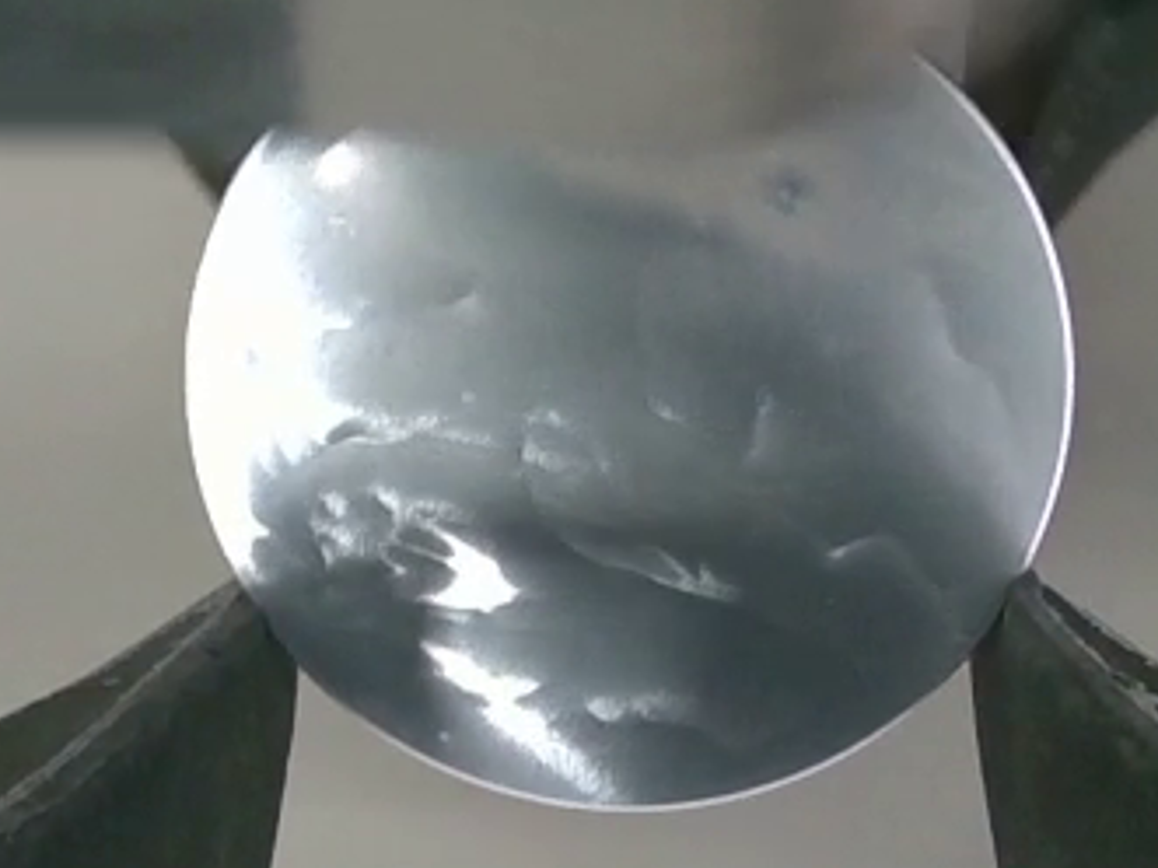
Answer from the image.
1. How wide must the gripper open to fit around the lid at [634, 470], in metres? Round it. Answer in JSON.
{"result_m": 0.08}
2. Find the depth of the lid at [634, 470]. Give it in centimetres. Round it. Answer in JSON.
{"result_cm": 13}
